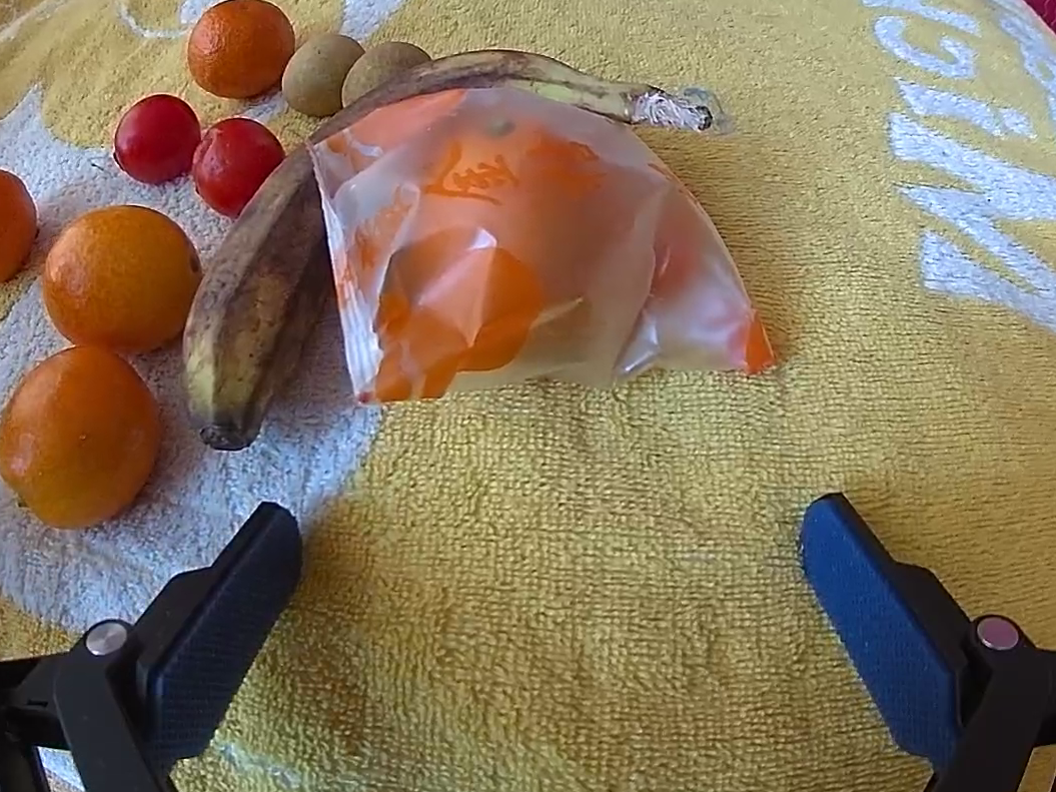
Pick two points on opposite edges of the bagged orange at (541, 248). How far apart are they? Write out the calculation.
Real size ≈ 5.2 cm
Opposite edges: (529, 92), (551, 376)
Apparent size = √((551 - 529)² + (376 - 92)²) = 285 px
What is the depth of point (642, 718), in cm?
8.6
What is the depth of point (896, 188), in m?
0.152
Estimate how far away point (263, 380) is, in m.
0.108
